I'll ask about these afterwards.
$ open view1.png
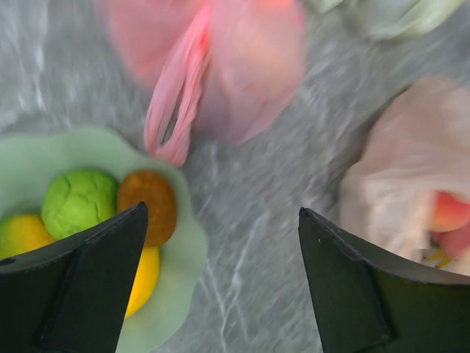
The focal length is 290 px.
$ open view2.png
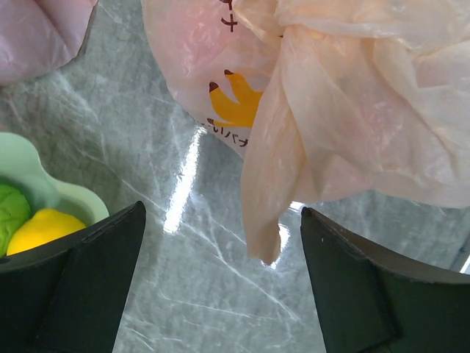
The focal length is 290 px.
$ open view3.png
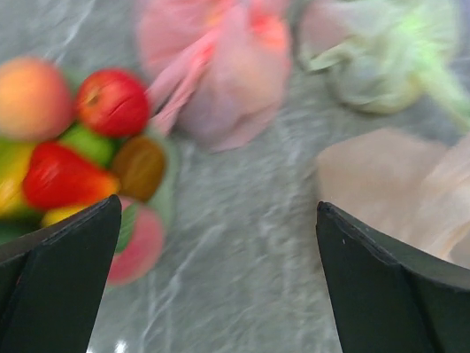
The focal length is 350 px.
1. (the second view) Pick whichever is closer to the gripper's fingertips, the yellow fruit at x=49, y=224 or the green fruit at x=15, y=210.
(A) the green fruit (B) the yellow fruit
B
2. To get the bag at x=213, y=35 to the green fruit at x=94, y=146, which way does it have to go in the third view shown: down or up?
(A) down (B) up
A
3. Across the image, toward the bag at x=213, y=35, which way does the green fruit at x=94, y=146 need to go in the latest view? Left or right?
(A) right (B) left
A
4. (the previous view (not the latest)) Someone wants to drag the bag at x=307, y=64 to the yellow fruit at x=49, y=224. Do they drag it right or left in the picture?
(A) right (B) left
B
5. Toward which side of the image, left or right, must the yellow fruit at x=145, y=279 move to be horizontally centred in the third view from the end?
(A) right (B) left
A
